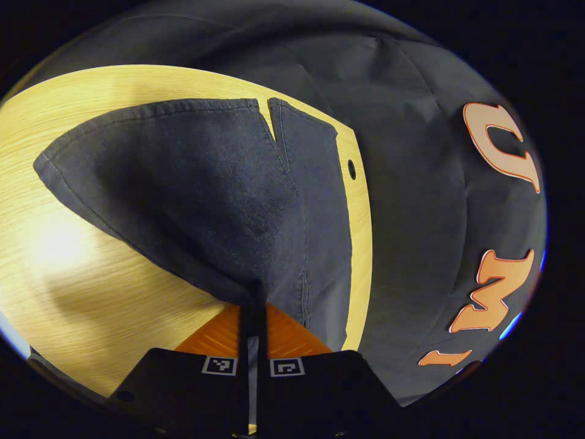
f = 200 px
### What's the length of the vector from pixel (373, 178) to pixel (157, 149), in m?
0.675 metres.

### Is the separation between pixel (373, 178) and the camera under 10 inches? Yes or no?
No.

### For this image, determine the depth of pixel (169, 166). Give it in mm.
126 millimetres.

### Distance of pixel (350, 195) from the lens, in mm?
492 millimetres.

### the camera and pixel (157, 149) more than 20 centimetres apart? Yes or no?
No.

